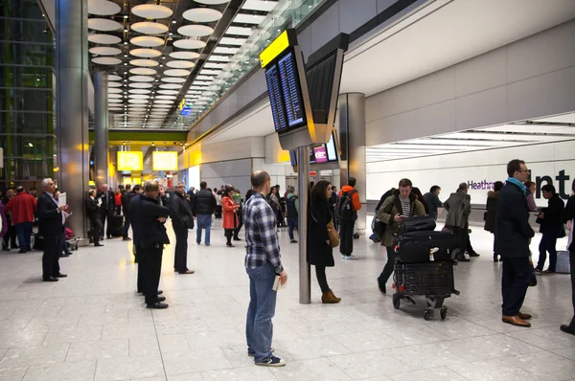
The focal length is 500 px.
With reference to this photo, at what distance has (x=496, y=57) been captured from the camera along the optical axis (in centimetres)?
1085

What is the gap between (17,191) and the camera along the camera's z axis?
12805 millimetres

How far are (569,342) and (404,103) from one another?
10360 millimetres

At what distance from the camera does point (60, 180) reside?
527 inches

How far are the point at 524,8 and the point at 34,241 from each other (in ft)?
41.3

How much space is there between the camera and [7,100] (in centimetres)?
1794

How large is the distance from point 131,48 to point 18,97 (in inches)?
198

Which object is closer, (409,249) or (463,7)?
(409,249)

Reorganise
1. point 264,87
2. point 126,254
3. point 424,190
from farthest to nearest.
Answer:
1. point 424,190
2. point 264,87
3. point 126,254

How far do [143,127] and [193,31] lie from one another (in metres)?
20.0

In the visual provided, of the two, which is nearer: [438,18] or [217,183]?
[438,18]

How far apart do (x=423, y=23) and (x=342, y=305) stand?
5.42 meters

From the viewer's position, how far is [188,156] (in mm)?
40000

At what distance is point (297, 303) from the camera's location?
6.58 m

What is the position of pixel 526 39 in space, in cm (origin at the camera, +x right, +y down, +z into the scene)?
(482, -305, 1005)

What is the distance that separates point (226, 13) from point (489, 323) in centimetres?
1451

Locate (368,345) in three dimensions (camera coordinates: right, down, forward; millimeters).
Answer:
(784, 1498, 4824)

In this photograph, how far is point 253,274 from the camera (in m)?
4.16

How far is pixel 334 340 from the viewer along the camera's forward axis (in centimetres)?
498

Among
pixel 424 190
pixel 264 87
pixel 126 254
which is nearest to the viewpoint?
pixel 126 254

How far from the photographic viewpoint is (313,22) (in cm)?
1285

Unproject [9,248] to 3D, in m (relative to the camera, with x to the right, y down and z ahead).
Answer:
(-7.55, 1.57, 13.52)

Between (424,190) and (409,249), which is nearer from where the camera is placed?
(409,249)
